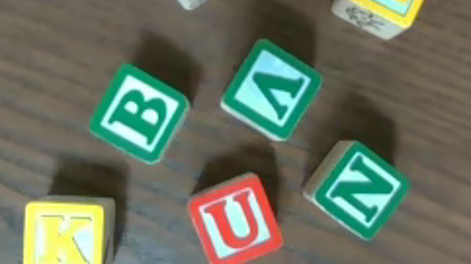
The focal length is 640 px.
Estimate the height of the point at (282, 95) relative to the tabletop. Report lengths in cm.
Its height is 3.0 cm.
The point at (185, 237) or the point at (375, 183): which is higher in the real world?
It's the point at (375, 183).
